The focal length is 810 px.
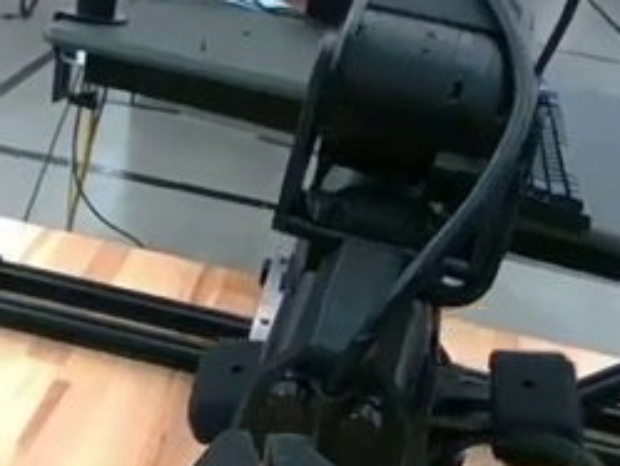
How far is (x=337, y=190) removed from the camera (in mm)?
307

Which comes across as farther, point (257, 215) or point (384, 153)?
point (257, 215)

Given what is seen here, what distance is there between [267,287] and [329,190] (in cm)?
46.3

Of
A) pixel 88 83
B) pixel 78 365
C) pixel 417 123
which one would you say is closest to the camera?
pixel 417 123

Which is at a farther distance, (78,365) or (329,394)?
(78,365)

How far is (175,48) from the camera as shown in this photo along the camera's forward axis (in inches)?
37.27

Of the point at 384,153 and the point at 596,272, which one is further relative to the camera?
the point at 596,272

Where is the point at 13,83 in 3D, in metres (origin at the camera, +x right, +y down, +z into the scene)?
(-1.326, -0.671, 3.538)

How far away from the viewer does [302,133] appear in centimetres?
30.5

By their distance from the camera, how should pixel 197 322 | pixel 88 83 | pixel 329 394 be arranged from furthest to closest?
pixel 88 83, pixel 197 322, pixel 329 394

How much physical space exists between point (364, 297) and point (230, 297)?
48.7 cm

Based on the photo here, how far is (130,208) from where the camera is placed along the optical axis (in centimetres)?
275.0

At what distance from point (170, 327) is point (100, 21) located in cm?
46.9

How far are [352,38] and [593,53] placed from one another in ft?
18.475

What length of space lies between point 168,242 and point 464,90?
2353 millimetres

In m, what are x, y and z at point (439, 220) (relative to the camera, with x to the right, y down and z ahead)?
(0.045, -0.004, 0.303)

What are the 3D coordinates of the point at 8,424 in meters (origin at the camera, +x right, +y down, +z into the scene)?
(-0.217, 0.137, 0.548)

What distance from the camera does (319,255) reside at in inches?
11.96

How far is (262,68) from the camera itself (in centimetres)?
94.6

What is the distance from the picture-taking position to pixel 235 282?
77.9 centimetres

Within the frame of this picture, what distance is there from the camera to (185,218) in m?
2.773

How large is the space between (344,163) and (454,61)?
5.2 centimetres

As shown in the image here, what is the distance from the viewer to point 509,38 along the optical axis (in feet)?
0.981
